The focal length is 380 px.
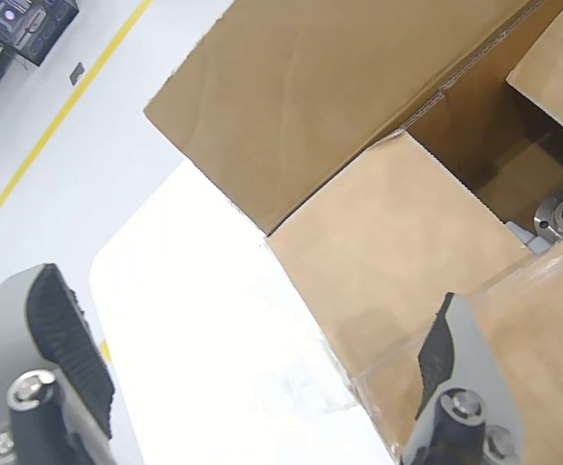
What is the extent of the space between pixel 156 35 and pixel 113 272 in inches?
64.22

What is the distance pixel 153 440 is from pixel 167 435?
0.090 feet

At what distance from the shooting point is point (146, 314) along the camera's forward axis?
548 millimetres

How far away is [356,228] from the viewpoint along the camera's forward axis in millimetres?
248

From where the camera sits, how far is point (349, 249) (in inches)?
9.69

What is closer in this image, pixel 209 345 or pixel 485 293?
pixel 485 293

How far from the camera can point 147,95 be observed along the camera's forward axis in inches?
69.34

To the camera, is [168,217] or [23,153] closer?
[168,217]

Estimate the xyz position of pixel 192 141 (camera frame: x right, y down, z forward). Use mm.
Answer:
(-62, -63, 264)

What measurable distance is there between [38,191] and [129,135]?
0.75 meters

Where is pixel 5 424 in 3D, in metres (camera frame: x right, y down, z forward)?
(-0.061, 0.042, 0.073)

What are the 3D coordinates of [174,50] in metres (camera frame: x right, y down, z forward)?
(-0.486, -0.822, 1.748)

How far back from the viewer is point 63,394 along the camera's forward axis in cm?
7.6

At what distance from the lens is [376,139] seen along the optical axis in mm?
266

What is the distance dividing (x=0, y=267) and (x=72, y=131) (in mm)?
901

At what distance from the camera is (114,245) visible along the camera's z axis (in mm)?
625

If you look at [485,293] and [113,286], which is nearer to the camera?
[485,293]

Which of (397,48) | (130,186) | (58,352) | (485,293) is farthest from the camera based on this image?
(130,186)

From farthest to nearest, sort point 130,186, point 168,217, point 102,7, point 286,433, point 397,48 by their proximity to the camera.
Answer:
point 102,7 > point 130,186 > point 168,217 > point 286,433 > point 397,48

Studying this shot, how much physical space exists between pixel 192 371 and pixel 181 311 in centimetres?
8.6

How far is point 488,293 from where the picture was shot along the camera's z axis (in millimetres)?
195

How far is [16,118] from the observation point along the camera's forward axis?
7.871 ft

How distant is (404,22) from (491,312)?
18.0 cm
